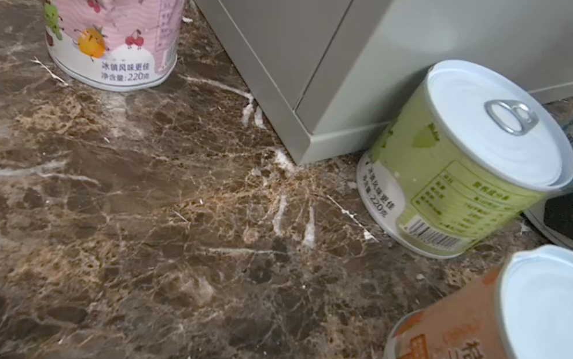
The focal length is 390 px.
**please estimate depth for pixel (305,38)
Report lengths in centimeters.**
Its depth is about 20.0 cm.

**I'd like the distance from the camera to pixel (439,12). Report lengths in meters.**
Roughly 0.183 m from the viewpoint.

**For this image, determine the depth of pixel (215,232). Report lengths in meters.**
I'd estimate 0.177 m.

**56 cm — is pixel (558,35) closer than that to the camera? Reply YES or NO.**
YES.

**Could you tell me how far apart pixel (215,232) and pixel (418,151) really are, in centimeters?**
approx 10.1 cm

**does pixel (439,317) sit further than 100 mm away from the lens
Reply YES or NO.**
YES.

